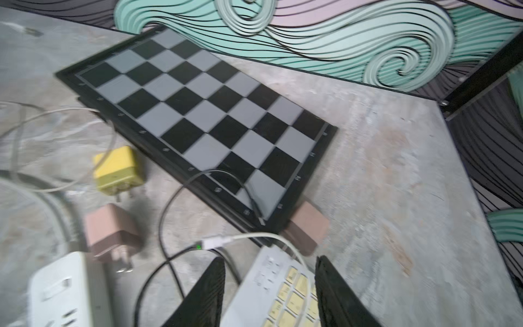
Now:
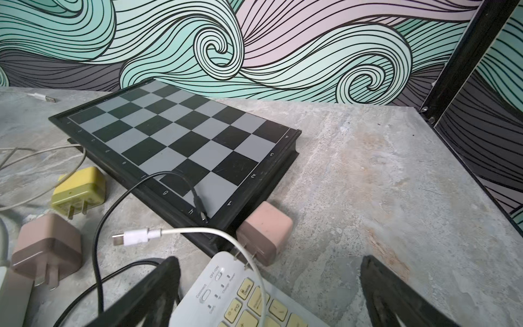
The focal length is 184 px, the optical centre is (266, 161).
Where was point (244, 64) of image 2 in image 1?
[273, 21]
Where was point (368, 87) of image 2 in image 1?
[399, 71]
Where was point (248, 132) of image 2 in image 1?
[287, 123]
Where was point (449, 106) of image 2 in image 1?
[469, 107]
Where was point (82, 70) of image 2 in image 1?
out of view
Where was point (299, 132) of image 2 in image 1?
[336, 128]
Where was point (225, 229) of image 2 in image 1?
[279, 232]
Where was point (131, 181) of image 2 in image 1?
[179, 171]
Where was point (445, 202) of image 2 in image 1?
[446, 207]
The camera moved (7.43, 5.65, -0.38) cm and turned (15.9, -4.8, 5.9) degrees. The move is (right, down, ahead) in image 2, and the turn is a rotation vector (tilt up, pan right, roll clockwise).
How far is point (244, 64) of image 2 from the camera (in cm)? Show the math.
Match in image 1: (273, 21)
Lens distortion: small, but non-square pixels can throw off triangulation
Depth ≈ 41.3 cm
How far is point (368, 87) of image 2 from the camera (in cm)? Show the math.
Match in image 1: (399, 71)
Lens distortion: small, but non-square pixels can throw off triangulation
Depth ≈ 41.1 cm
